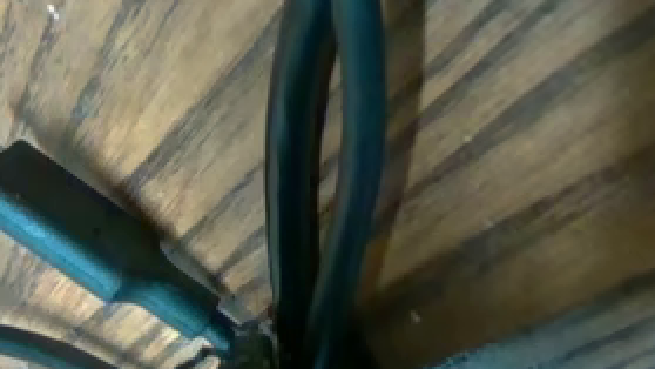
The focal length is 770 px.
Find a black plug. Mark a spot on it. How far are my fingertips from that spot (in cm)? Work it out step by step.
Where the fingertips would meet: pixel (320, 365), depth ≈ 9.5 cm
Black plug: pixel (29, 196), depth ≈ 9.8 cm
Ahead = object depth - fingertip depth = 9.8 - 9.5 = 0.3 cm
Right of the fingertips ≈ -3.7 cm
Down from the fingertips ≈ -2.1 cm
Distance = √(ahead² + right² + down²) = √(0.3² + (-3.7)² + (-2.1)²) = 4.3 cm
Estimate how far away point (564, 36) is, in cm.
6.5
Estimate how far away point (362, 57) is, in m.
0.069
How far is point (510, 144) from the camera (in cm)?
7.3
